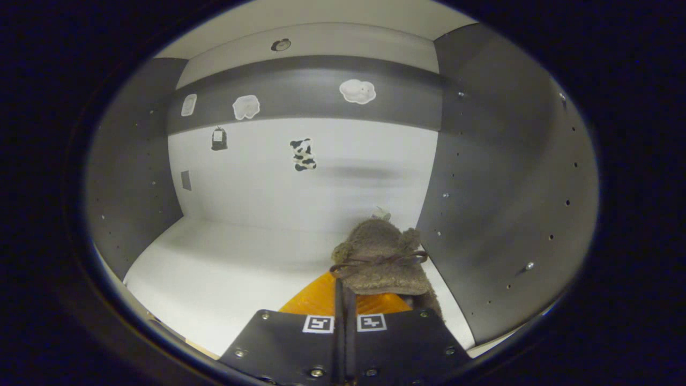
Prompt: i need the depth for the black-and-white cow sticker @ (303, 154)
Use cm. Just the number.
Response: 23.0

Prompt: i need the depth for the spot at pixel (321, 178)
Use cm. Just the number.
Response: 24.6

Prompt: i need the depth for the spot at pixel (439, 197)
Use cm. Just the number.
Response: 22.3

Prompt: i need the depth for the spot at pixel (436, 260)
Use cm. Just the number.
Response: 20.8

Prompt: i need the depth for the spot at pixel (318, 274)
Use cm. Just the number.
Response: 19.1

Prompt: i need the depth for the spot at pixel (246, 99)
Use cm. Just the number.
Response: 18.6

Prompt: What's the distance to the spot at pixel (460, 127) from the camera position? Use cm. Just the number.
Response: 16.5

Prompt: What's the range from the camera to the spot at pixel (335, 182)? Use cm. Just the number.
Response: 24.9

